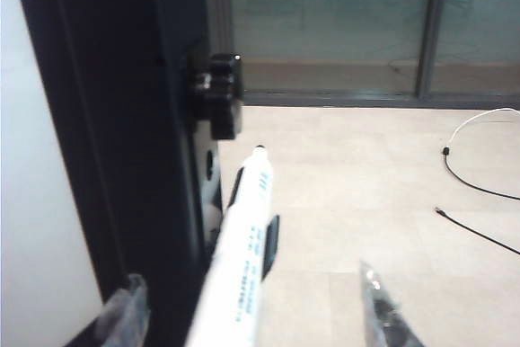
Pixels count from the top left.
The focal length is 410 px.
- What up/down adjustment of the end effector, in its own frame, centers it on the black clamp knob at pixel (220,91)? Reply in plain English.
- 40 millimetres up in the tool frame.
- Tell the distance of the fingers tips to the white pen at pixel (243,249). Reply in plain English.
- Approximately 19 millimetres.
- Give the along-axis distance from the fingertip plane to the black clamp knob at pixel (220,91). Reply in plain English.
- Approx. 23 millimetres.
- What lateral offset separates the black clamp knob at pixel (220,91) from the gripper's fingertips? Reply in plain English.
- 8 millimetres left, approximately.
